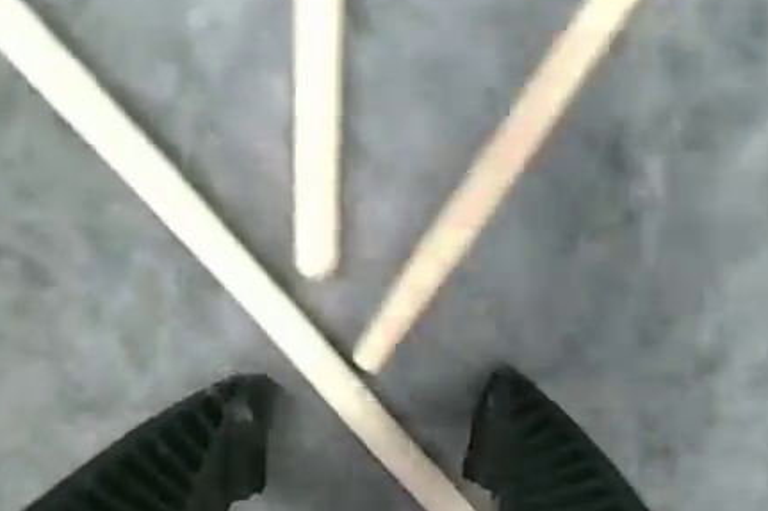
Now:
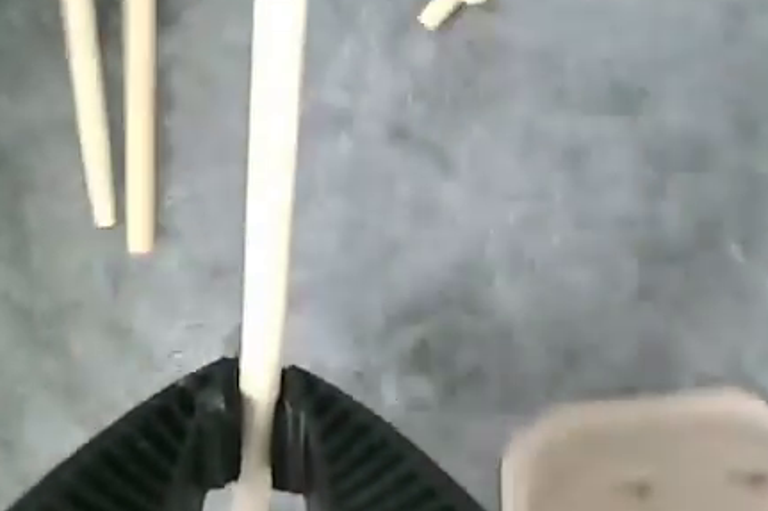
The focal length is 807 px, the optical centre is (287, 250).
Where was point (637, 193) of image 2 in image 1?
out of view
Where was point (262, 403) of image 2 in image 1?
moved
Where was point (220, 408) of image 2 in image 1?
on the gripper
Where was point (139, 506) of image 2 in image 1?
on the gripper
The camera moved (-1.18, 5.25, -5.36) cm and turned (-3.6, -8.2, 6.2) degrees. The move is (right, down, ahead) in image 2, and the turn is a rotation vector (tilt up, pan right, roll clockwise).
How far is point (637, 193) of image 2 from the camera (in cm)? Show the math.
Match in image 1: out of view, so can't triangulate
Depth ≈ 19.4 cm
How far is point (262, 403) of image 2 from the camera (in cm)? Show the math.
Match in image 1: it moved, so can't triangulate
Depth ≈ 12.8 cm
